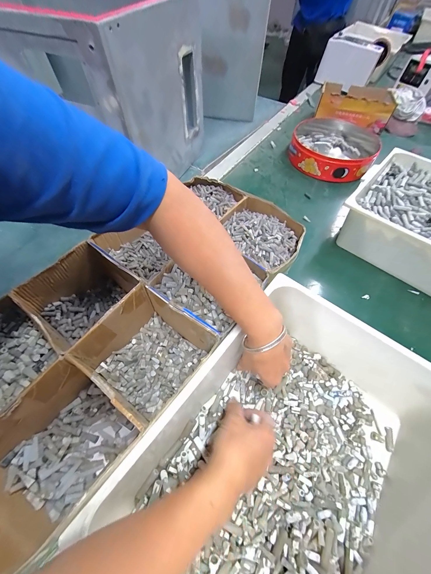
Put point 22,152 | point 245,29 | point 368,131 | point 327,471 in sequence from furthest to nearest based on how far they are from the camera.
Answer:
1. point 368,131
2. point 245,29
3. point 327,471
4. point 22,152

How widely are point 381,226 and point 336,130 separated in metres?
0.52

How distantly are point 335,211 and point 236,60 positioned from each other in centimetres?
56.0

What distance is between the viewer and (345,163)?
593 millimetres

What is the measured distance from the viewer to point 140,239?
448 mm

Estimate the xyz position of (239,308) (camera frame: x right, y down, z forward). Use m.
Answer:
(0.026, 0.023, 0.254)

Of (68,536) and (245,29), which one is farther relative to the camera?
(245,29)

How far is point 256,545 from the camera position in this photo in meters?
0.26

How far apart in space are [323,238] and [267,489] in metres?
0.48

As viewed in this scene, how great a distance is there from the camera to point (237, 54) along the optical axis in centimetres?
67.8

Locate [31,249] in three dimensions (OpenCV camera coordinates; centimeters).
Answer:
(-39.5, -8.1, 49.4)

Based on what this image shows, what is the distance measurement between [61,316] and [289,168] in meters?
0.68

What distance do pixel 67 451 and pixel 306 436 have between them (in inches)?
12.38

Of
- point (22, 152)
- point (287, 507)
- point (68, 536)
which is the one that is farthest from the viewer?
point (287, 507)

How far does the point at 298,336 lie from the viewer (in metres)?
0.38

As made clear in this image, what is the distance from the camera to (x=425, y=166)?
50.7cm

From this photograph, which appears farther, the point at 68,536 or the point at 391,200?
the point at 391,200

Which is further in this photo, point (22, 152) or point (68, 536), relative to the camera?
point (68, 536)

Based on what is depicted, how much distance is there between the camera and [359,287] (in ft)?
1.51

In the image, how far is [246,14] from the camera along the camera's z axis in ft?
2.02

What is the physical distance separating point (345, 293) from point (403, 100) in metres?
0.72

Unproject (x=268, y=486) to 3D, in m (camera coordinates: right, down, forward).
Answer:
(0.064, 0.243, 0.280)

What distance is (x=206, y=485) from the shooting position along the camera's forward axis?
20.7cm
